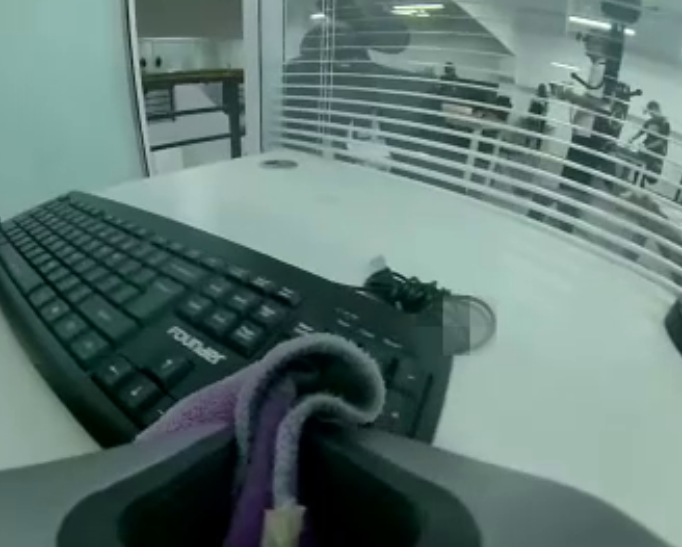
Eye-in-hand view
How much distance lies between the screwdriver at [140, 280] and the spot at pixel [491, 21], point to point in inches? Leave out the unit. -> No screwdriver visible
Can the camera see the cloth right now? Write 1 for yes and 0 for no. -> 1
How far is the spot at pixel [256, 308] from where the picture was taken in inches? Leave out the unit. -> 6.7
